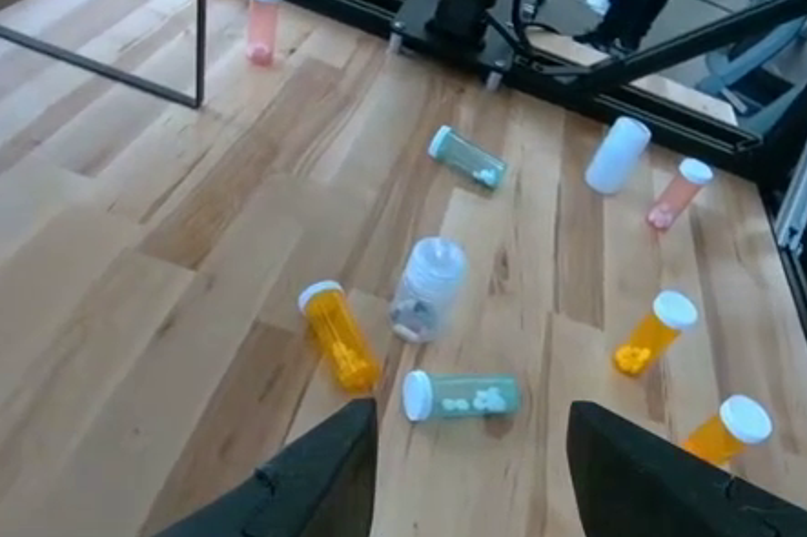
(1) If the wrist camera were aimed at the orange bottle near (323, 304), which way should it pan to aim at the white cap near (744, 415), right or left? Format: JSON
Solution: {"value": "right"}
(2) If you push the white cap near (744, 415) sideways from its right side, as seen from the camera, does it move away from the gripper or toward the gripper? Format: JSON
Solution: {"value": "toward the gripper"}
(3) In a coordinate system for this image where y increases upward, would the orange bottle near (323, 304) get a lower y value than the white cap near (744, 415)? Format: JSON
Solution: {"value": "no"}
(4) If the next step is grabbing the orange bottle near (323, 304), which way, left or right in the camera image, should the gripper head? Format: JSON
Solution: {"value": "left"}
